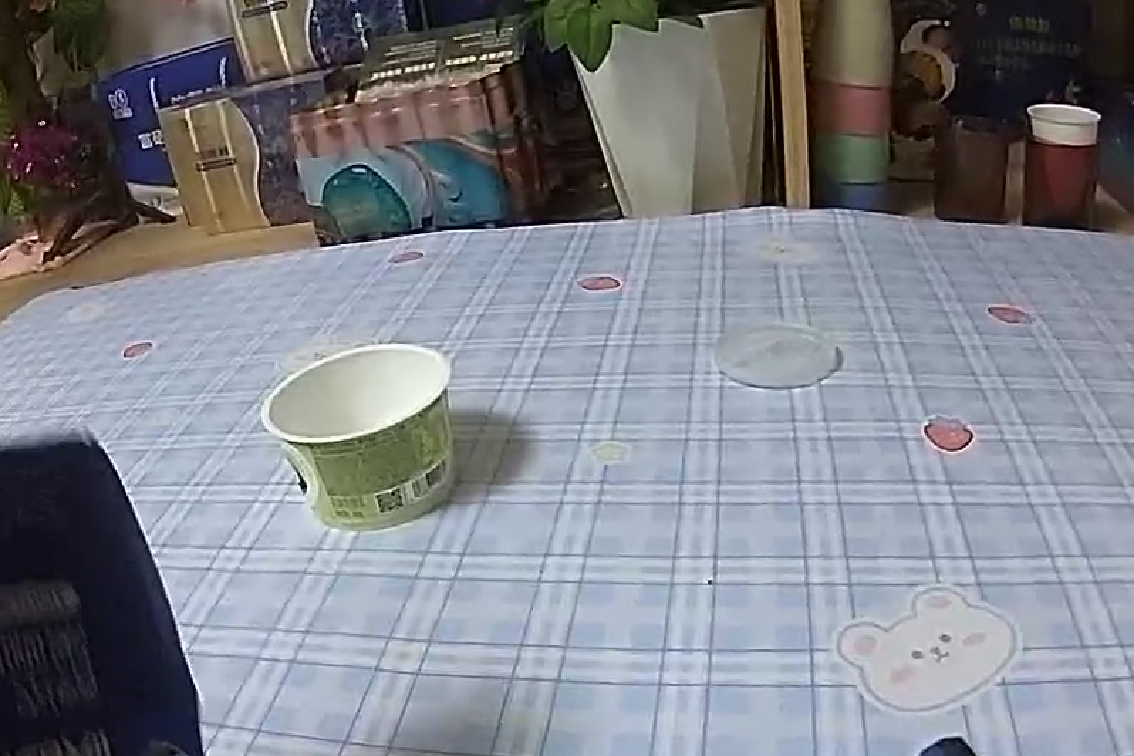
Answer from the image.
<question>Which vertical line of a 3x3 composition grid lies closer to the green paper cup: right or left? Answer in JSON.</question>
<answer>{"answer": "left"}</answer>
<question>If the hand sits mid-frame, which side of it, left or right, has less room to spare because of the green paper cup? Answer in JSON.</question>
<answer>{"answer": "left"}</answer>
